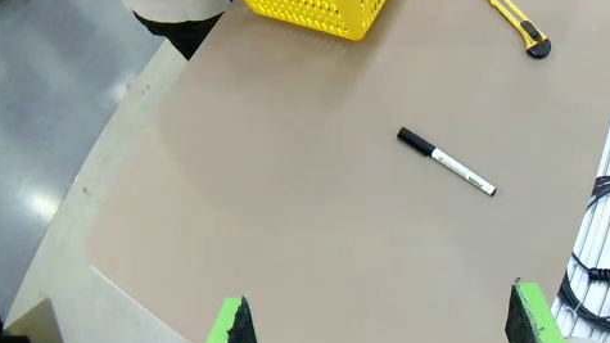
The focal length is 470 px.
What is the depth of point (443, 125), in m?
0.57
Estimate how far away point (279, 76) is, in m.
0.64
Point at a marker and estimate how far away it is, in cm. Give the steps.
Location: (412, 140)
Edges: (399, 131), (493, 193)
Size in the image = sqrt((493 - 399)**2 + (193 - 131)**2) = 113 px
True size ~ 13.5 cm
Distance from the camera = focal length * true size / size in the image = 470 * 13.5 / 113 = 56.2 cm
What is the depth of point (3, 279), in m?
1.60
